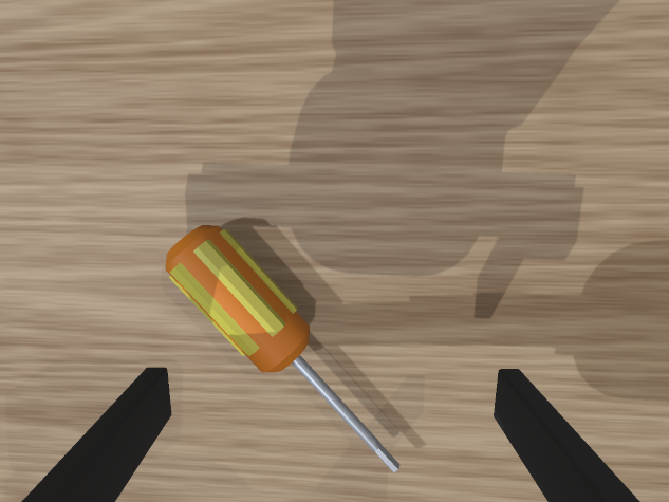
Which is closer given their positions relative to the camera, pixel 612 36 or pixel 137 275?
pixel 612 36

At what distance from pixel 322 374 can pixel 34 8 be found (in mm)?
142

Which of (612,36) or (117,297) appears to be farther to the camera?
(117,297)

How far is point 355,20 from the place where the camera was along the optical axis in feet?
0.354

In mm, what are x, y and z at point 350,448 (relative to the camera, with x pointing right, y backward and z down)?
(6, -135, 70)

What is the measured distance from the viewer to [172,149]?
0.118m

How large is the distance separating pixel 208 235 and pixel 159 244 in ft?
0.094

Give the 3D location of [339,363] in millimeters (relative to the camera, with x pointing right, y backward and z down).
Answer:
(2, -129, 38)

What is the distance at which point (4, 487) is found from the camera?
148 mm

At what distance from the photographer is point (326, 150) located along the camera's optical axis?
0.379 ft

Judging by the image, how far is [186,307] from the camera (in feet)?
0.421

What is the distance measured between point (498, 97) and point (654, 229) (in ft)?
0.202

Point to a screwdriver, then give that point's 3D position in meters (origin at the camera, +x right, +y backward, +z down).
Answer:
[252,312], at (-0.023, -0.106, 0.017)

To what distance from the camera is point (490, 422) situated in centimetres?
13.0

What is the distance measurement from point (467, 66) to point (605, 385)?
4.31 inches

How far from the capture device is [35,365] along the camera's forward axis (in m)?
0.136

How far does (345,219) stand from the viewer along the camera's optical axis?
0.392 ft
